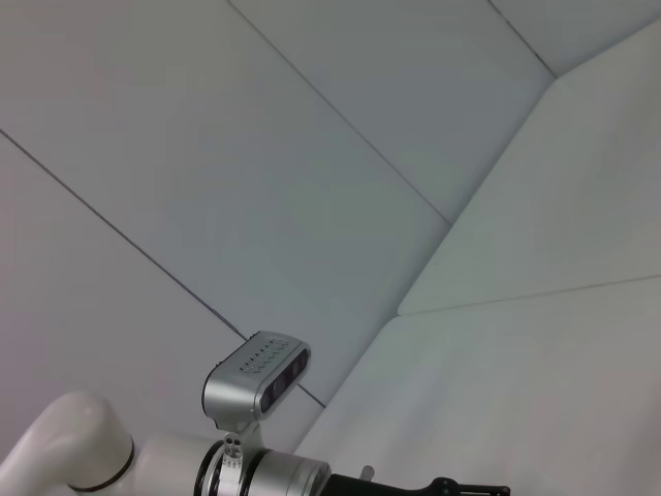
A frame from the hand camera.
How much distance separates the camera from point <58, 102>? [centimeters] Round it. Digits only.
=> 83
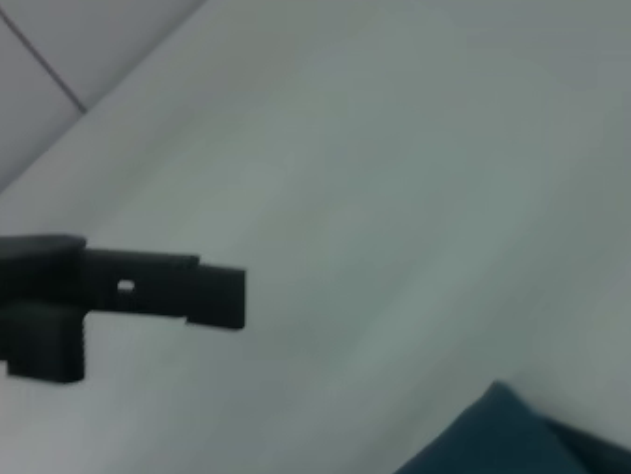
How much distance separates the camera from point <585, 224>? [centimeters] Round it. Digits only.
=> 47
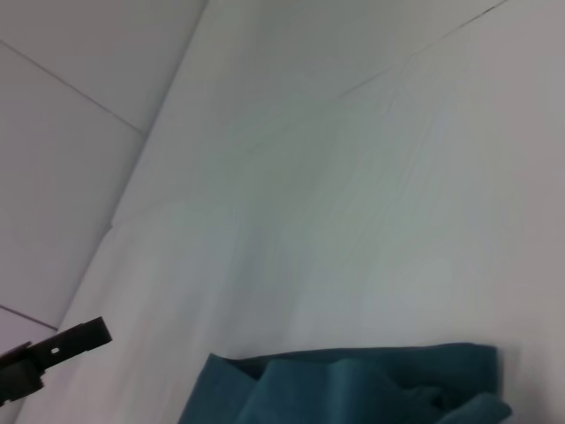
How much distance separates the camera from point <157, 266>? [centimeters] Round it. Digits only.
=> 64
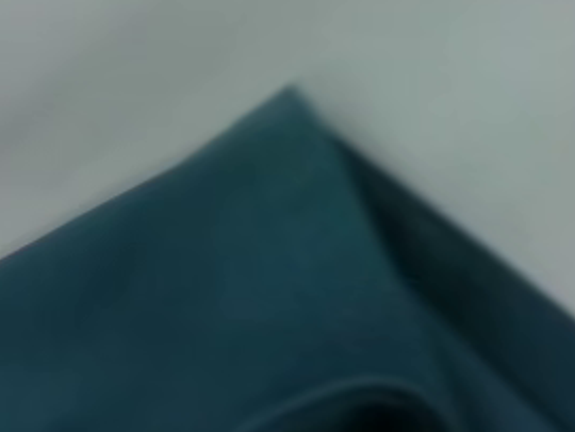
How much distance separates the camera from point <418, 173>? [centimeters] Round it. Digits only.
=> 35
